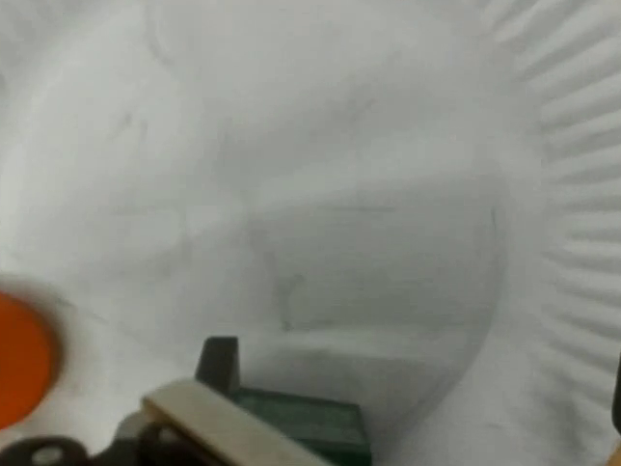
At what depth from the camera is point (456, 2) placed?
0.626 feet

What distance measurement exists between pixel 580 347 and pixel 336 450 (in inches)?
2.86

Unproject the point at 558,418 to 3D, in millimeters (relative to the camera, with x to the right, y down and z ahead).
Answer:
(68, 51, 194)

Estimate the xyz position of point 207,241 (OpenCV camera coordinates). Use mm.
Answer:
(-29, 3, 199)

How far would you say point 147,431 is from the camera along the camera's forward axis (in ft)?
0.362

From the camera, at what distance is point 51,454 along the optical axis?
100mm

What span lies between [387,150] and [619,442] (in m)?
0.101

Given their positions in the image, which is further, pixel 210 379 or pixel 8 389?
pixel 8 389

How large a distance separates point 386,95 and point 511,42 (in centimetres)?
3.5

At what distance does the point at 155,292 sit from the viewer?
0.652ft

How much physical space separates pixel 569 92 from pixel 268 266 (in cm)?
9.3

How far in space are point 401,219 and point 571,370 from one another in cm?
6.2

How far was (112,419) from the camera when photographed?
201mm

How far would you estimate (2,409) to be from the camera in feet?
0.620

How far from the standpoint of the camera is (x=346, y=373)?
0.201 m

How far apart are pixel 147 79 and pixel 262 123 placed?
1.33 inches

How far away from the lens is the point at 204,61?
0.642ft

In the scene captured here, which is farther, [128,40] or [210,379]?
[128,40]

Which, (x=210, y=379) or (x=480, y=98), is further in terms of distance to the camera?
(x=480, y=98)

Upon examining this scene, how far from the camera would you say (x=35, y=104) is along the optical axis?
0.640 feet

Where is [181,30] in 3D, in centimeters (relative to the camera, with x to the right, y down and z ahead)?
(-3.5, -5.5, 19.5)
